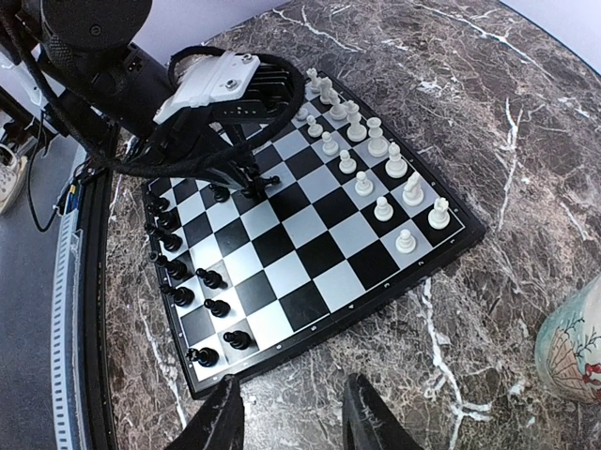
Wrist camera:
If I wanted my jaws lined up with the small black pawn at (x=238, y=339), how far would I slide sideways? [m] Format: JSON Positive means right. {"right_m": -0.043}
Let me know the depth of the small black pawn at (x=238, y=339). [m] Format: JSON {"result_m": 0.246}
